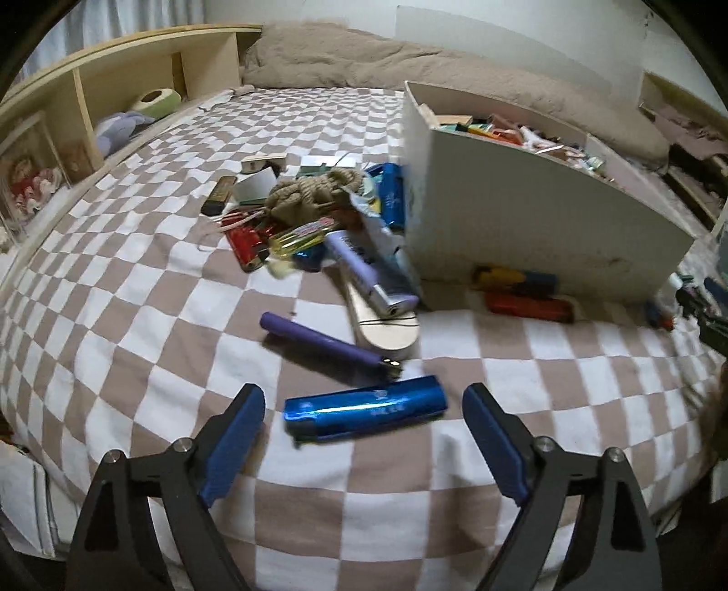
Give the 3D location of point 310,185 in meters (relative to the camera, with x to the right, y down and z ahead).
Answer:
(-0.038, -0.097, 0.197)

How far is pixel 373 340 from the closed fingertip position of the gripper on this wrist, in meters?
0.03

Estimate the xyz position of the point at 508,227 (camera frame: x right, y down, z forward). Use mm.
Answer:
(98, -56, 161)

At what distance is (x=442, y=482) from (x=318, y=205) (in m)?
0.20

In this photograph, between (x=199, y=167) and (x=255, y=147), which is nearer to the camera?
(x=199, y=167)

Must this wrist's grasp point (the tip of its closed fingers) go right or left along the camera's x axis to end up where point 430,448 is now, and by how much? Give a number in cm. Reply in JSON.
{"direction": "right", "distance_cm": 3.4}

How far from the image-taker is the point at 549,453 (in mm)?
62

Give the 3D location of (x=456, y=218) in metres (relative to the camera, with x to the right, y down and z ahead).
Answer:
(0.060, -0.059, 0.163)

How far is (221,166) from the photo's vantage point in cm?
31.2

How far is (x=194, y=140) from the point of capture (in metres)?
0.39

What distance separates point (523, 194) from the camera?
14.0cm

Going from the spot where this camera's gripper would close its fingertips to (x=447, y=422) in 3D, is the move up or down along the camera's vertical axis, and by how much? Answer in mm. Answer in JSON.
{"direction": "down", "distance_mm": 23}

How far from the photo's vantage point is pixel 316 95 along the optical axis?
63.2 centimetres

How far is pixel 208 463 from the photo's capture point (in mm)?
63

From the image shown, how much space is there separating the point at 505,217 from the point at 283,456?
187 millimetres

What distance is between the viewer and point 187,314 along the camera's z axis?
0.524 ft

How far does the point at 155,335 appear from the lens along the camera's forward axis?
0.475ft

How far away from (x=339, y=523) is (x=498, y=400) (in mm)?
106

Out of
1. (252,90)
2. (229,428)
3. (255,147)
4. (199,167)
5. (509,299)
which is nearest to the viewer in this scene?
(229,428)

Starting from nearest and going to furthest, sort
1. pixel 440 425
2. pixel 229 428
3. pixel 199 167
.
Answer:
pixel 229 428, pixel 440 425, pixel 199 167

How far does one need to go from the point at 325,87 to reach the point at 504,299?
0.95 metres

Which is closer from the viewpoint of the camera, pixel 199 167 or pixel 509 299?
pixel 509 299

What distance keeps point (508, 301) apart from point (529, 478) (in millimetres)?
147

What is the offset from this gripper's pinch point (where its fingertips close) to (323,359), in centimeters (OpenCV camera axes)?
(-2.1, -0.8, 2.1)

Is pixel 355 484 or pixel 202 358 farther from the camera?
pixel 202 358

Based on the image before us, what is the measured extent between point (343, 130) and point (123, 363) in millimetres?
483

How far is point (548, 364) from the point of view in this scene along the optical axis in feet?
0.50
